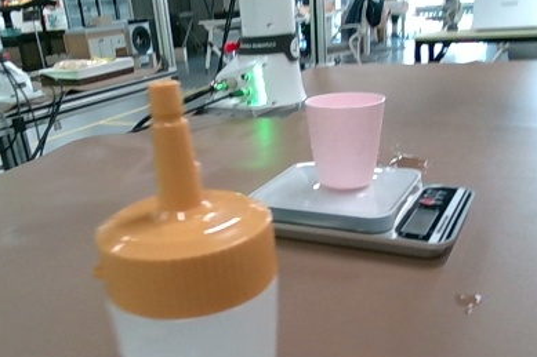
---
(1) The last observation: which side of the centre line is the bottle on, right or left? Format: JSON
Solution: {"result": "left"}
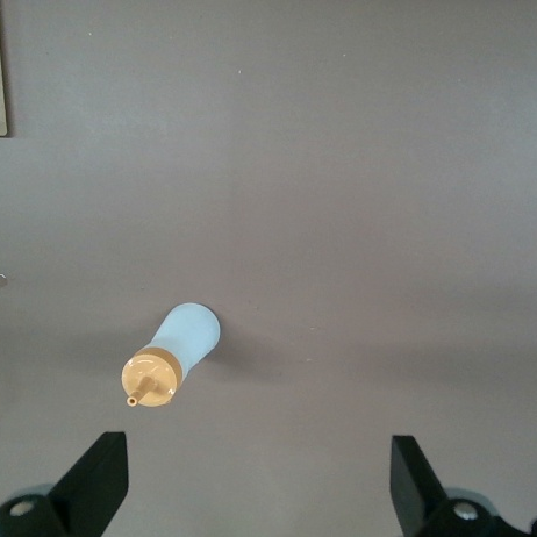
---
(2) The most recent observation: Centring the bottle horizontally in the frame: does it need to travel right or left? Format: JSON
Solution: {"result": "right"}
